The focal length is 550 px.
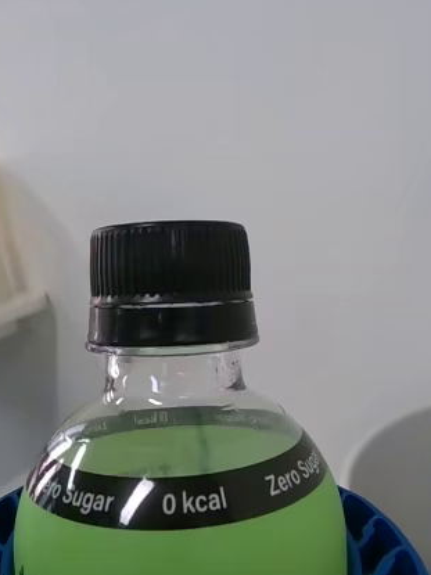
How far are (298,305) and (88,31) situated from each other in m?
0.340

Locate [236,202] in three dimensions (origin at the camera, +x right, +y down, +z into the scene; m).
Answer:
(0.018, -0.076, 0.494)

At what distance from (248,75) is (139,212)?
19.0 centimetres

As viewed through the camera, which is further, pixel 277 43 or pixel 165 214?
pixel 165 214

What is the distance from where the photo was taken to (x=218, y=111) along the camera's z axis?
0.475 m

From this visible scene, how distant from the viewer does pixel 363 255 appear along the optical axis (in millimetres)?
434

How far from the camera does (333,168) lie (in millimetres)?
428

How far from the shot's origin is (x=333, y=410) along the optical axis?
499mm

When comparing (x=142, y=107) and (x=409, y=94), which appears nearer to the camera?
(x=409, y=94)

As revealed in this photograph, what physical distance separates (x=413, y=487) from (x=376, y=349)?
0.410ft

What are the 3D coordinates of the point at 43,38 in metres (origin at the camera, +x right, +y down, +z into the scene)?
(-0.185, -0.268, 0.581)

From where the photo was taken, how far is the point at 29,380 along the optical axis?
838mm

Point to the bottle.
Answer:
(179, 556)

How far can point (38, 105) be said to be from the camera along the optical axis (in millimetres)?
621

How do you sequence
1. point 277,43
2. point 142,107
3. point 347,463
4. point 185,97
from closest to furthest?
1. point 347,463
2. point 277,43
3. point 185,97
4. point 142,107

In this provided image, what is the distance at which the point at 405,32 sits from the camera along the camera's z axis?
368mm

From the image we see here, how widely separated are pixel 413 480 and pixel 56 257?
1.636ft

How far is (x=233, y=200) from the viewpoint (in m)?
0.495
